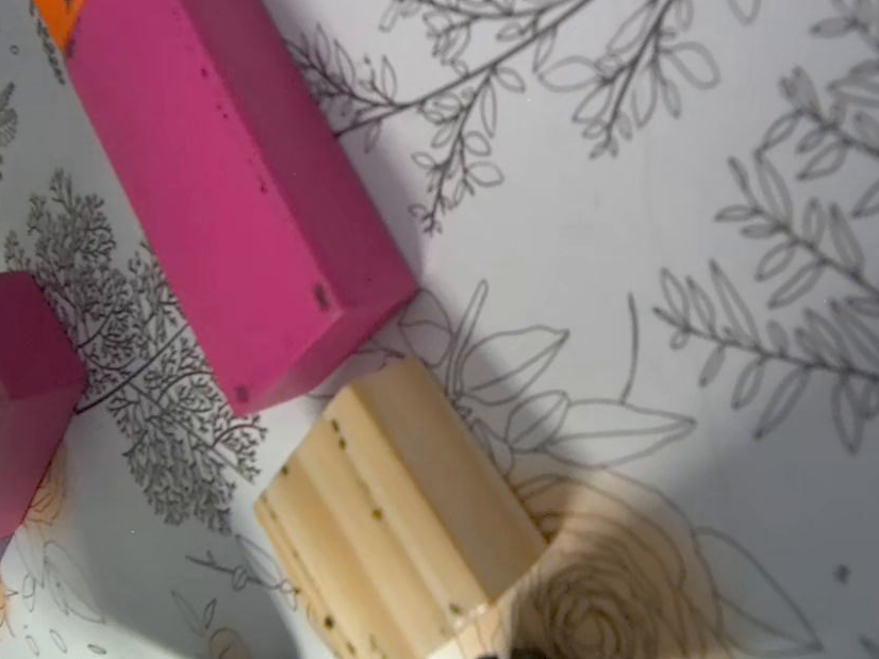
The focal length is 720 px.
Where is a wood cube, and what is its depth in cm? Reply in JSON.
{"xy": [402, 537], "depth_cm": 8.6}
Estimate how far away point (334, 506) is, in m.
0.091
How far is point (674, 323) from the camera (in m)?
0.079
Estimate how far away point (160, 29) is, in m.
0.094
